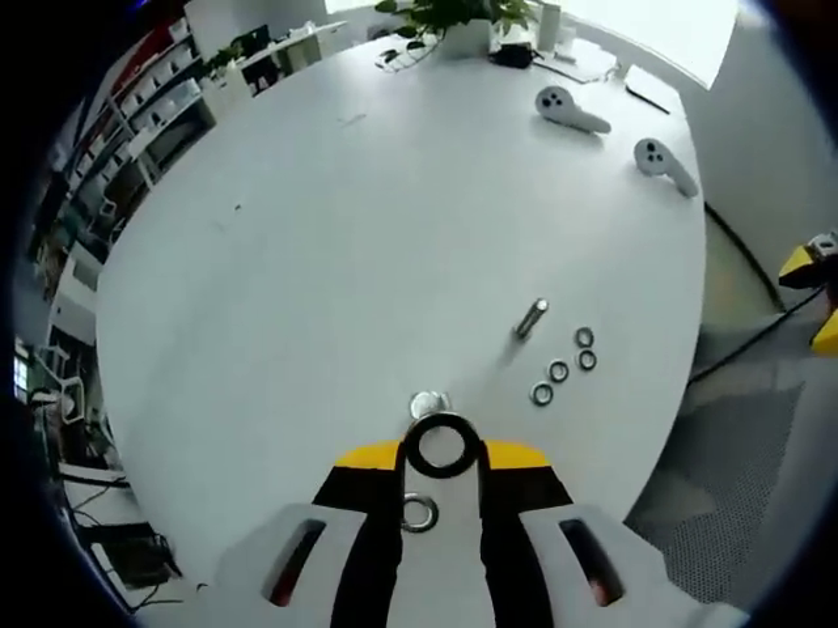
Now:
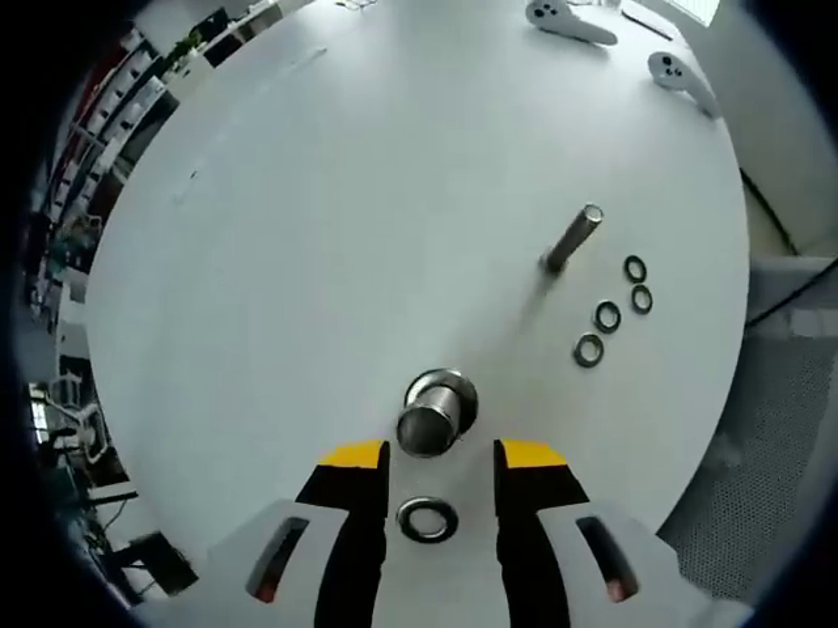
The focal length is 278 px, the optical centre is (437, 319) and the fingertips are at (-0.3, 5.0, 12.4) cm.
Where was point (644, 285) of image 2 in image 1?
[591, 350]
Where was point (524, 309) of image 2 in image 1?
[497, 362]
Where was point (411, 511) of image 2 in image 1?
[404, 504]
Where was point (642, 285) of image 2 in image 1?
[588, 350]
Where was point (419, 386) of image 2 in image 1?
[417, 405]
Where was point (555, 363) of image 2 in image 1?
[516, 400]
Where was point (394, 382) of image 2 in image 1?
[392, 402]
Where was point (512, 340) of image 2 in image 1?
[486, 382]
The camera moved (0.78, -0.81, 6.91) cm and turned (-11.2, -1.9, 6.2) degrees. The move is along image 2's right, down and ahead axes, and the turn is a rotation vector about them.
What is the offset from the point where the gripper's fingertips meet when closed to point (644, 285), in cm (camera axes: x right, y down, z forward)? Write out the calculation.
Same point in image 1: (591, 350)
Lens distortion: too large to triangulate
Estimated depth ~ 14.3 cm
Right of the camera ~ 13.5 cm
Down from the camera ~ -2.2 cm
Offset = (right, down, depth) - fingertips = (13.5, -2.2, 14.3) - (-0.3, 5.0, 12.4) = (13.8, -7.2, 1.9) cm
Between the fingers? no
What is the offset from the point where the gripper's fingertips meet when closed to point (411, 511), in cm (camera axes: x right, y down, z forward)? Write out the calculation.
Same point in image 1: (404, 504)
Lens distortion: large, but it has little effect on this depth
Without the rotation = (404, 504) rotated by (11.2, 1.9, -6.2) degrees = (431, 435)
Parallax in y = 435 - 511 = -76 px
Pixels from centre = 435 - 319 = 116 px
Depth = (focal length * move down - pixels from centre * move ahead) / parallax = (278 * (-0.81) - 116 * 6.91) / (-76) = (-225.18 - 801.56) / (-76) = -1026.74 / (-76) = 13.5 cm
Right of the camera ~ -1.6 cm
Down from the camera ~ 11.3 cm
Offset = (right, down, depth) - fingertips = (-1.6, 11.3, 13.5) - (-0.3, 5.0, 12.4) = (-1.3, 6.3, 1.1) cm
Between the fingers? no
